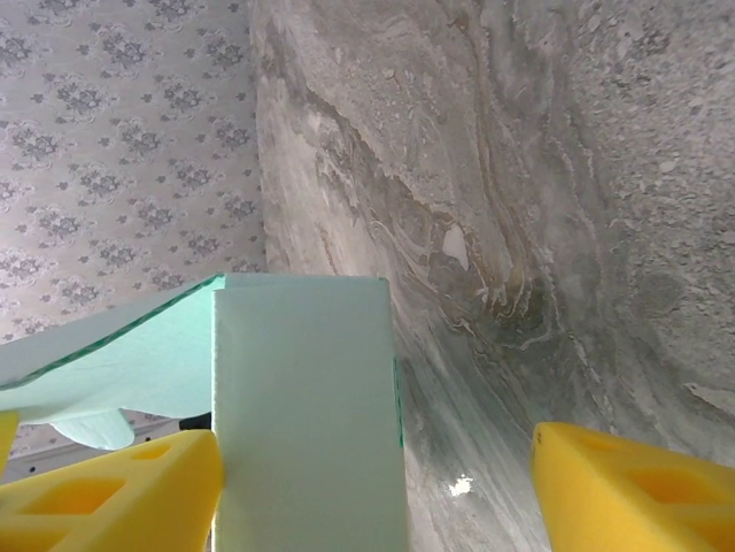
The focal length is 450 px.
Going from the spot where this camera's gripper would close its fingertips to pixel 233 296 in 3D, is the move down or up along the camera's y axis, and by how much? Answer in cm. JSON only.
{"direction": "up", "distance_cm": 3.1}

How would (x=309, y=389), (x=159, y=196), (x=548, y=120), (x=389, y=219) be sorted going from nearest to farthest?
1. (x=309, y=389)
2. (x=548, y=120)
3. (x=389, y=219)
4. (x=159, y=196)

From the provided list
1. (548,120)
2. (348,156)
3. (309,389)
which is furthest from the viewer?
(348,156)

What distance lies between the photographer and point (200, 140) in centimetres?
66.2

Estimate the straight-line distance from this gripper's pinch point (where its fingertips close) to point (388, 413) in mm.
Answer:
8

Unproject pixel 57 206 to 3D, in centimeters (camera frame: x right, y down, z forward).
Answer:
(-44.4, -10.0, 63.4)

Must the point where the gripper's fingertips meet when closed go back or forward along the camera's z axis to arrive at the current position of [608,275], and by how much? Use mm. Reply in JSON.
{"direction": "forward", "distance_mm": 38}

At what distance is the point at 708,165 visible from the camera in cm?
10.2

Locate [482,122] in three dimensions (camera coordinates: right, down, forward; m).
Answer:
(0.044, -0.060, 0.174)

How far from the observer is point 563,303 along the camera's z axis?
0.149 metres

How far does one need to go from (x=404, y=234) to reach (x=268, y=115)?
37.9cm

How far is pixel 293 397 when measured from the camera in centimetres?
9.8

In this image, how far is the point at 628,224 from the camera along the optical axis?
0.402ft

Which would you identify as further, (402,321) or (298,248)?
(298,248)

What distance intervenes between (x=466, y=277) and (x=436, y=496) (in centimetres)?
14.6

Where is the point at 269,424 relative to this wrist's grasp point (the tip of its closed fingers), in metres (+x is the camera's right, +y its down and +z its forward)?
(-0.023, -0.003, 0.003)

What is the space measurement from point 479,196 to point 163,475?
0.497ft

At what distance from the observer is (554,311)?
15.4 centimetres

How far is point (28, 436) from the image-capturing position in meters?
0.706

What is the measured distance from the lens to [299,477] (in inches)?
3.71

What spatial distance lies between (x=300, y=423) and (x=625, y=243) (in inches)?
3.92

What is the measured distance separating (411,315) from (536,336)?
105 mm

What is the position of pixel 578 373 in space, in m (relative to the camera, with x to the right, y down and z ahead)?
(0.069, 0.032, 0.148)

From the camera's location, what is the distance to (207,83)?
0.631 m

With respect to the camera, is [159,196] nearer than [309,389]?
No

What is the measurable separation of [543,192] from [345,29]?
205 millimetres

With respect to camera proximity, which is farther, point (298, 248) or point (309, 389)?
point (298, 248)
